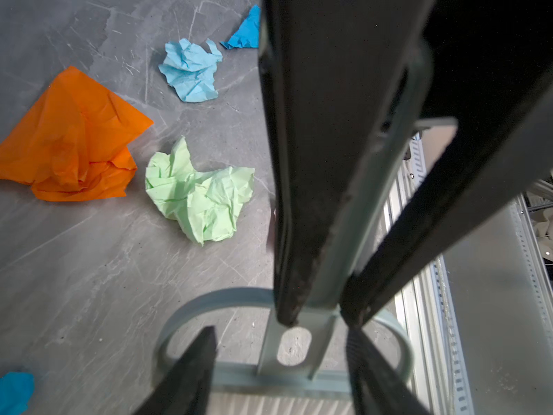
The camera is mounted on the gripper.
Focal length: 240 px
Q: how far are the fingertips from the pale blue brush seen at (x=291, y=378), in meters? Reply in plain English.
Straight-line range from the fingertips to the pale blue brush seen at (x=291, y=378): 0.017m.
